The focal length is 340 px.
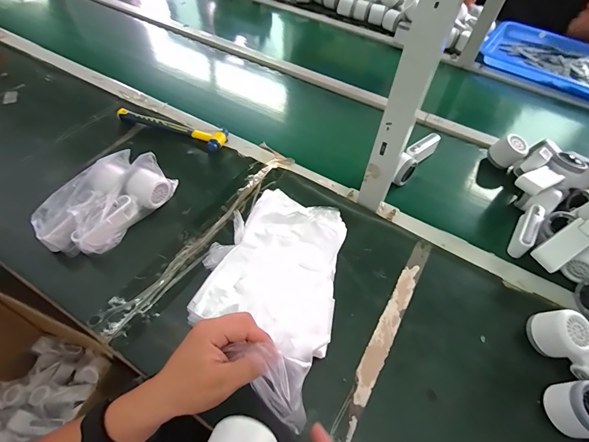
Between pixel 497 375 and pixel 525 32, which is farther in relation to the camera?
pixel 525 32

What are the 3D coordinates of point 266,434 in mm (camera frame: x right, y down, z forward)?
(-23, 172, 272)

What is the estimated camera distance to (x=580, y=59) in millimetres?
1007

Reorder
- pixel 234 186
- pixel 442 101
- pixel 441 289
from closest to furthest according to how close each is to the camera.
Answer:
1. pixel 441 289
2. pixel 234 186
3. pixel 442 101

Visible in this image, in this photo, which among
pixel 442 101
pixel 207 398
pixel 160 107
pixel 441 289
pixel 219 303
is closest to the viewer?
pixel 207 398

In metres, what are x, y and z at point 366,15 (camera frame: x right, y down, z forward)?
(0.236, -0.673, 1.104)

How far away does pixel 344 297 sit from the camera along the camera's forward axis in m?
0.499

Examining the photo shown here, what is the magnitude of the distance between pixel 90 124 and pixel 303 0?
2.881 ft

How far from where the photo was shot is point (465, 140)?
0.798 metres

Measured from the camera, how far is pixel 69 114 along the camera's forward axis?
744mm

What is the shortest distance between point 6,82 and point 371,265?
3.008ft

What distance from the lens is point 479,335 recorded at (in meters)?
0.478

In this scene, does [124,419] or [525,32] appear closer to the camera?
[124,419]

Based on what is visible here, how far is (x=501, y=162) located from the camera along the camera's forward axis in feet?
2.357

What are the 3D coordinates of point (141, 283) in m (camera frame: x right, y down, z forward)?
(-0.228, 0.092, 0.503)

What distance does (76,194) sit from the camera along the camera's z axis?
0.527 m

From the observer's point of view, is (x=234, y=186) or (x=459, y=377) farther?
(x=234, y=186)

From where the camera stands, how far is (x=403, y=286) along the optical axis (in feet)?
1.716

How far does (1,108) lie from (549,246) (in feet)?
3.589

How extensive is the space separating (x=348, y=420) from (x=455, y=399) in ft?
0.485

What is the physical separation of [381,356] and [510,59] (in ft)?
3.354

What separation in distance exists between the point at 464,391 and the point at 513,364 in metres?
0.085

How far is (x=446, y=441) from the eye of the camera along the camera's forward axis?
1.380 ft
